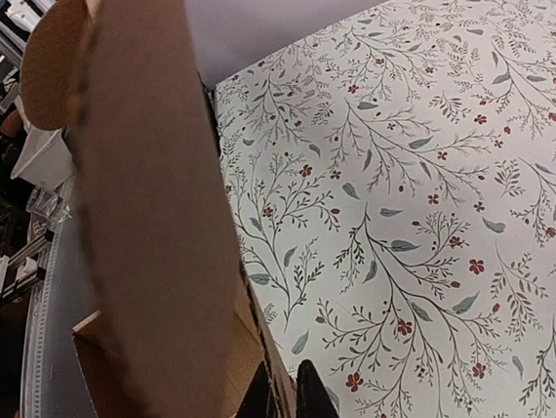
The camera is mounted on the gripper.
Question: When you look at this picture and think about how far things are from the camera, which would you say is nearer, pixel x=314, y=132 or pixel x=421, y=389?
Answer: pixel x=421, y=389

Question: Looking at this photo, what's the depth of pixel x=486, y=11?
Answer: approx. 45.1 cm

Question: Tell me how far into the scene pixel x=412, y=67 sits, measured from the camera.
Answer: approx. 46.2 cm

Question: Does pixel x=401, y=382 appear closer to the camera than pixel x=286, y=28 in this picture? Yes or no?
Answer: yes

